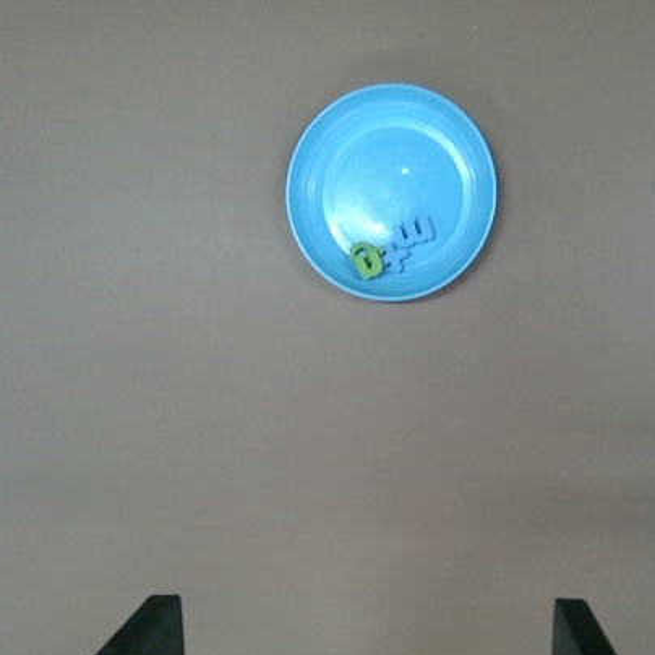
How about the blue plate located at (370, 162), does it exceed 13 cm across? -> Yep.
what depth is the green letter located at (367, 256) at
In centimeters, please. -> 61.0
